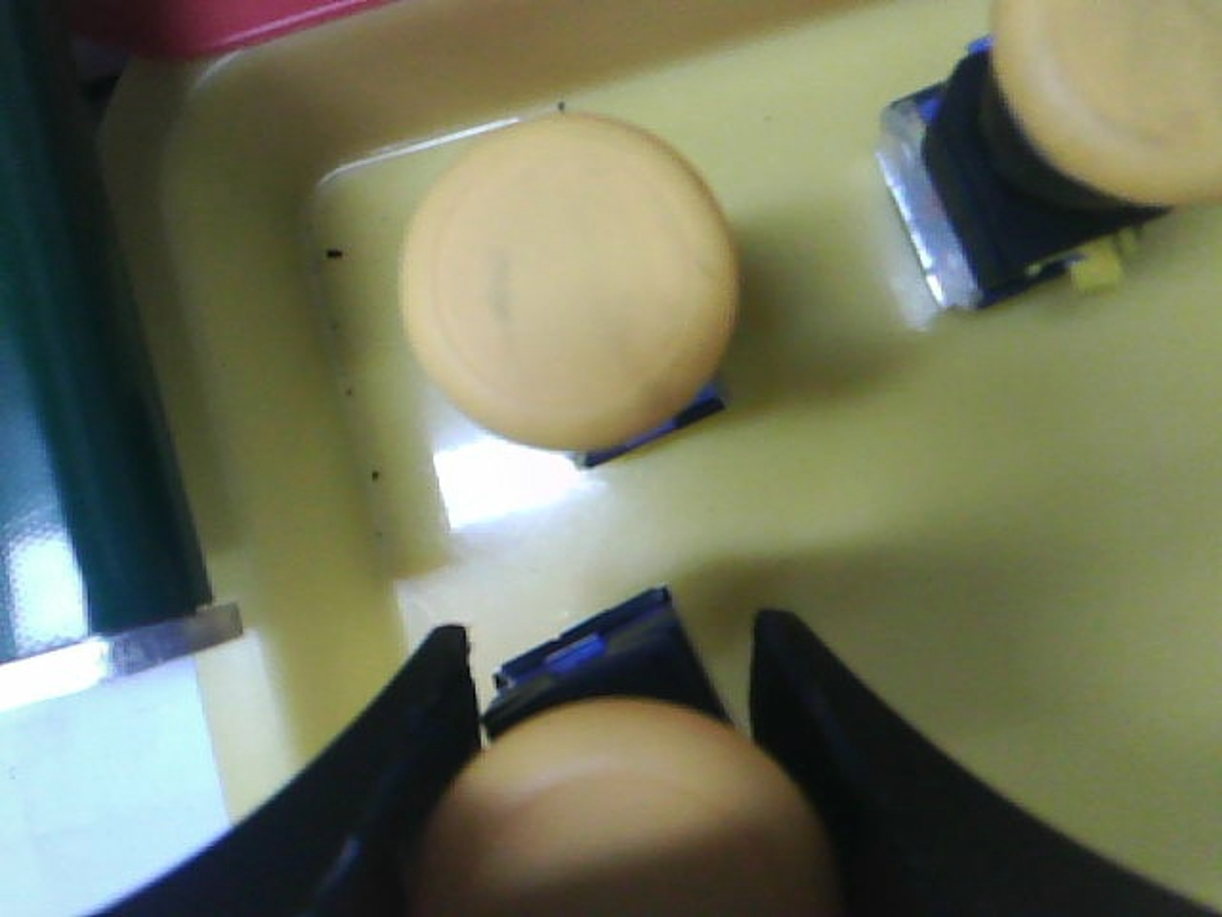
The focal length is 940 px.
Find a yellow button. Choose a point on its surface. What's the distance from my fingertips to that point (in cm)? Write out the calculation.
Where the fingertips would meet: pixel (628, 694), depth ≈ 11.7 cm
Yellow button: pixel (569, 277), depth ≈ 10.3 cm
Ahead = object depth - fingertip depth = 10.3 - 11.7 = -1.4 cm
Right of the fingertips ≈ -0.7 cm
Down from the fingertips ≈ -4.9 cm
Straight-line distance = sqrt(ahead^2 + right^2 + down^2) = sqrt((-1.4)^2 + (-0.7)^2 + (-4.9)^2) = 5.1 cm
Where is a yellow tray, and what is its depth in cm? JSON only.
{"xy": [978, 495], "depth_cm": 16.9}
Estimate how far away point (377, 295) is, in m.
0.182
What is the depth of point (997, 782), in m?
0.168
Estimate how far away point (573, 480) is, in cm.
17.7
